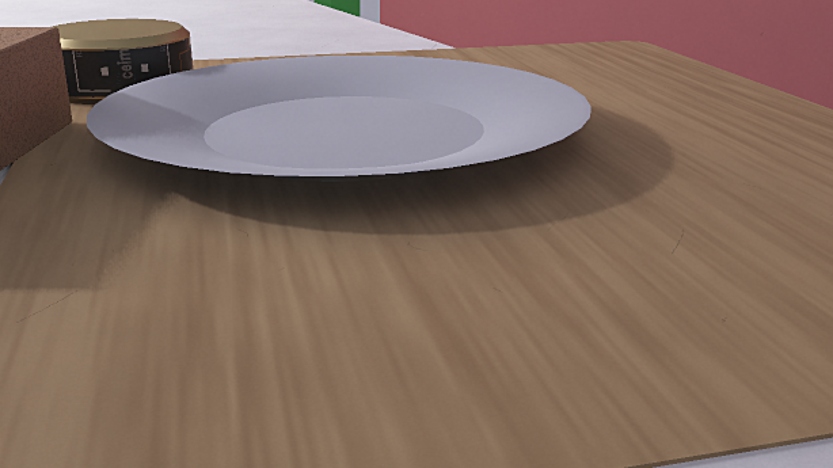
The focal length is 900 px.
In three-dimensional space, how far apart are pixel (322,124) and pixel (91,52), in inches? 5
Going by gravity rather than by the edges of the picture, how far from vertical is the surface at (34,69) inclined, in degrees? 0
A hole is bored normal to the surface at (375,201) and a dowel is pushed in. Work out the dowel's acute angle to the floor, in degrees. 90
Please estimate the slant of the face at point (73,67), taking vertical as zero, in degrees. 0
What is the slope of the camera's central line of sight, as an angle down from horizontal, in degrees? 22
